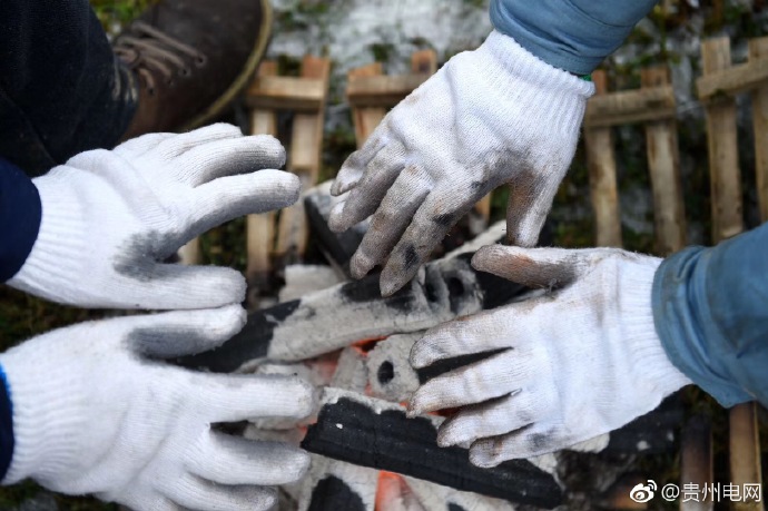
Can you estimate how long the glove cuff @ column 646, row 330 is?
Approximately 0.088 m

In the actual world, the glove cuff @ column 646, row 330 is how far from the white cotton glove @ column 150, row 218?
Approximately 0.332 m

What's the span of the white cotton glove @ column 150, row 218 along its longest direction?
Approximately 0.201 m

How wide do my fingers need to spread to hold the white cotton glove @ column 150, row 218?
Approximately 0.117 m

